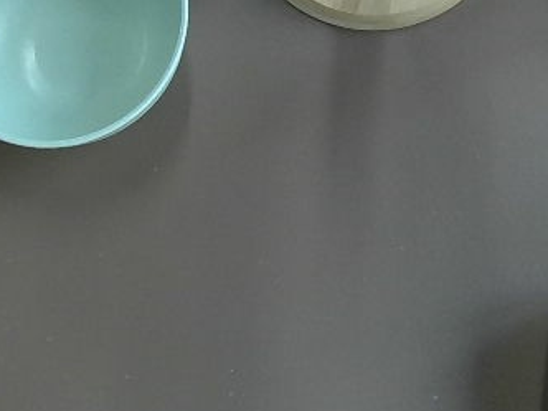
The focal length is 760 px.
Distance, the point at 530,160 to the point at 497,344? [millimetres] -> 98 millimetres
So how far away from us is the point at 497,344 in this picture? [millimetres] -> 401 millimetres
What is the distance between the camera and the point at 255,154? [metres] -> 0.416 metres
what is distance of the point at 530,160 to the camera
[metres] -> 0.411 metres
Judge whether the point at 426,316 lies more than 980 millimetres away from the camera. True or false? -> False
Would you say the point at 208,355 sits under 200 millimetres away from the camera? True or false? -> False
